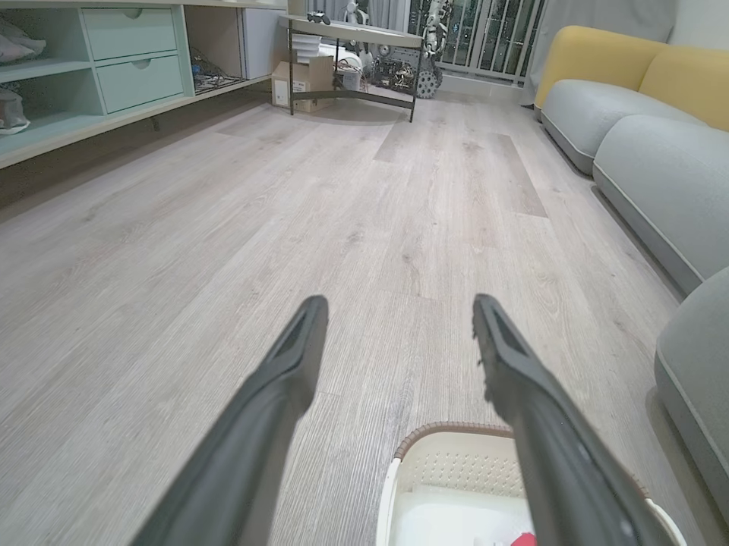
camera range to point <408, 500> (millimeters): 471
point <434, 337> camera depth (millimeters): 794
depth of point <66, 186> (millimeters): 1262
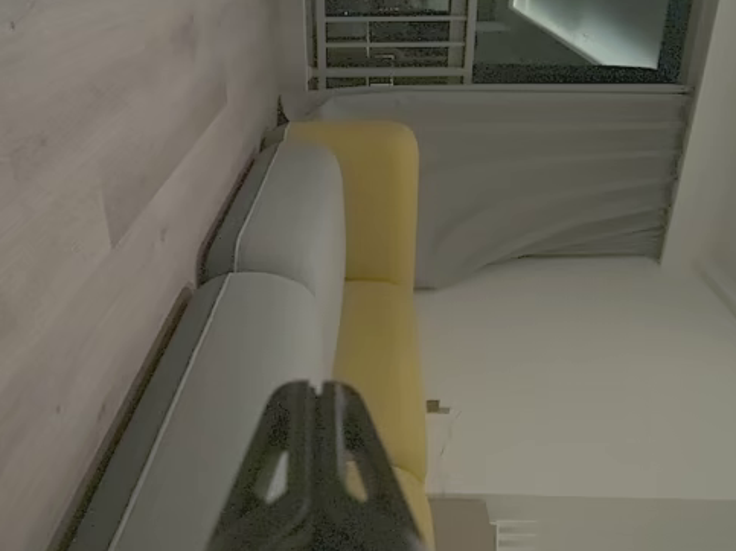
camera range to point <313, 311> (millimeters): 1919
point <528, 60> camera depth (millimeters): 4323
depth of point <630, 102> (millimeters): 4043
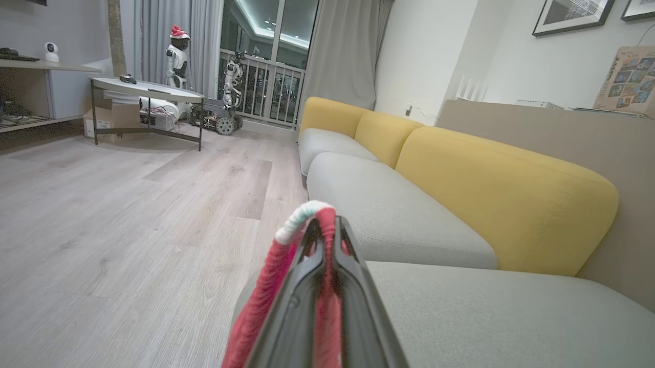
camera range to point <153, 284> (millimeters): 848
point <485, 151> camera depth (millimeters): 1101
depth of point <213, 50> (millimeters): 3407
